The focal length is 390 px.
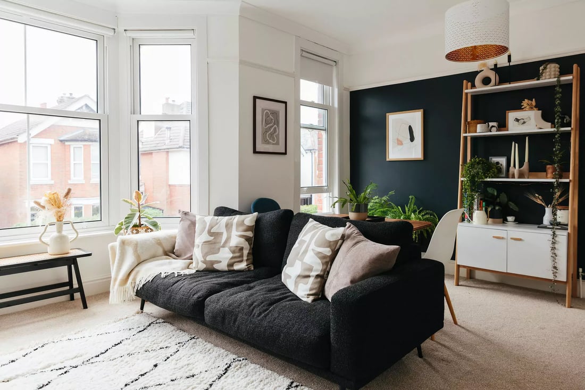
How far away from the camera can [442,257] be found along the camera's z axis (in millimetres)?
2896

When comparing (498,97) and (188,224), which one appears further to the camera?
(498,97)

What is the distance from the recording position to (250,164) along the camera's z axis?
13.7ft

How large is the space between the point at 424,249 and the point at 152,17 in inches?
158

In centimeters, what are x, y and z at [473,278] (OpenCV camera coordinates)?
(204, 93, 441)

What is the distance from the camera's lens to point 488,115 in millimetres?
4281

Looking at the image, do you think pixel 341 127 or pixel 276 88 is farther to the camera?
pixel 341 127

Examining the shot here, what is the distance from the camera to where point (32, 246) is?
3.43 m

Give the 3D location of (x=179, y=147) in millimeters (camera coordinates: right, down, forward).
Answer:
(-1204, -510, 4172)

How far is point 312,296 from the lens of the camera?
7.57 feet

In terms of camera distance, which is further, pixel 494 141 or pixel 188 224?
pixel 494 141

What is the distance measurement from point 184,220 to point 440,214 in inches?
117

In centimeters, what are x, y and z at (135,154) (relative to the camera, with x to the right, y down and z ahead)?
(-163, -42, 407)

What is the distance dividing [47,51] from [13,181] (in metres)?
1.24

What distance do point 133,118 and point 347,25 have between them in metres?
2.66

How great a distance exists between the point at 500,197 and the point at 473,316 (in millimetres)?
1526

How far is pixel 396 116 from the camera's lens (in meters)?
5.00

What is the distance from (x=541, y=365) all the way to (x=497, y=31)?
81.3 inches

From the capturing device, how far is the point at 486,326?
297cm

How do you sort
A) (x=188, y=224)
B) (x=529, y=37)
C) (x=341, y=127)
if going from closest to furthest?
(x=188, y=224), (x=529, y=37), (x=341, y=127)

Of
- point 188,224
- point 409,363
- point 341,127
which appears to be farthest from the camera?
point 341,127

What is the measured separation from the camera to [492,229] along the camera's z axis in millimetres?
3865

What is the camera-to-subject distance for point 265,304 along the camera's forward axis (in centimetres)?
226
